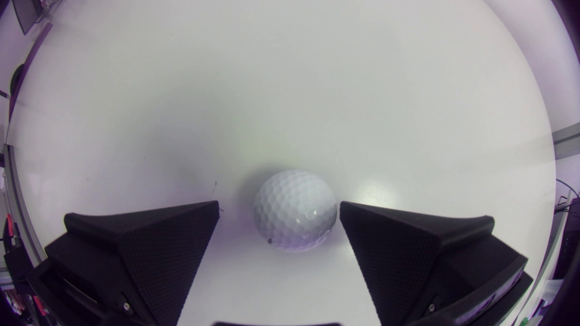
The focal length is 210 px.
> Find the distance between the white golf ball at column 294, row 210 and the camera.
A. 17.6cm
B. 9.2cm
B. 9.2cm
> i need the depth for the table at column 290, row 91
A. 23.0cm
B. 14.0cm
B. 14.0cm
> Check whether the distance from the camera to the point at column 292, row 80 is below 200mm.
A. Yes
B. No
A. Yes
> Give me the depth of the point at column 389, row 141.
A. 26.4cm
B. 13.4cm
B. 13.4cm
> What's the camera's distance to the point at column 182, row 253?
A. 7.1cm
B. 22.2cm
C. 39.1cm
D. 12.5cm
A. 7.1cm
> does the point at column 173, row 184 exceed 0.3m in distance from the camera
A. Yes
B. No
B. No
